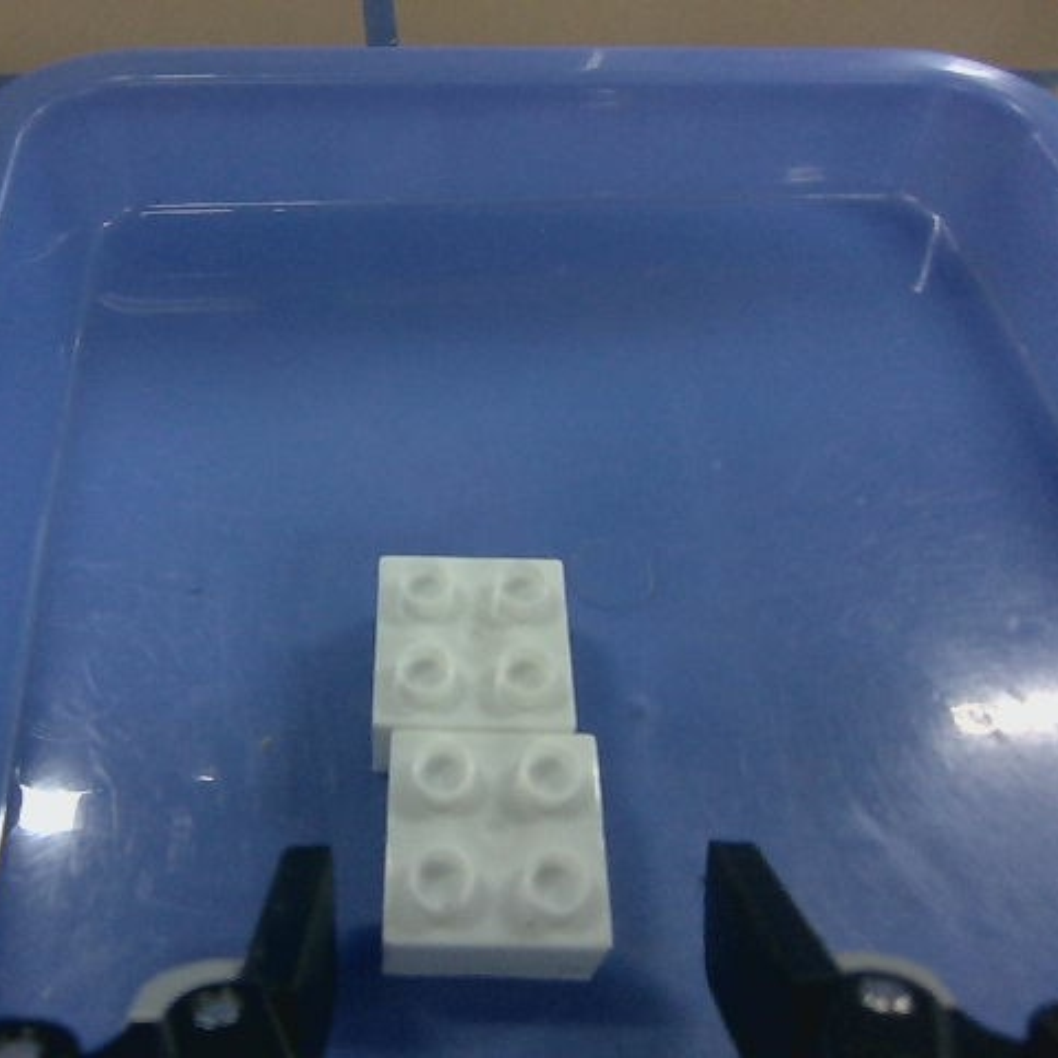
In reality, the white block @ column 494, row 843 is 31 millimeters wide.
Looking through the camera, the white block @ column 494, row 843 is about 148 millimeters away.
